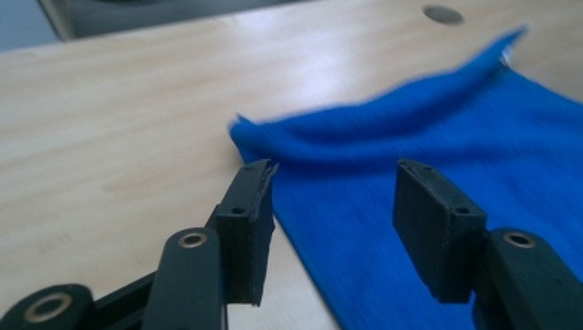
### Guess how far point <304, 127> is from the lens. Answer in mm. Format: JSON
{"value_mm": 212}

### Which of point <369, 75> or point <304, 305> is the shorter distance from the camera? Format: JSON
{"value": "point <304, 305>"}

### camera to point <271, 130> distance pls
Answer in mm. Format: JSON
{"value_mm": 208}

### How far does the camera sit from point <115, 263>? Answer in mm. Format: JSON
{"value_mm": 169}

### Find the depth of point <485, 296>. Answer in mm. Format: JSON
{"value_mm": 66}

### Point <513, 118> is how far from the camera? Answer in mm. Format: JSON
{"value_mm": 263}

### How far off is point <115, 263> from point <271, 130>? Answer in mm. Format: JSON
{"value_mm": 115}

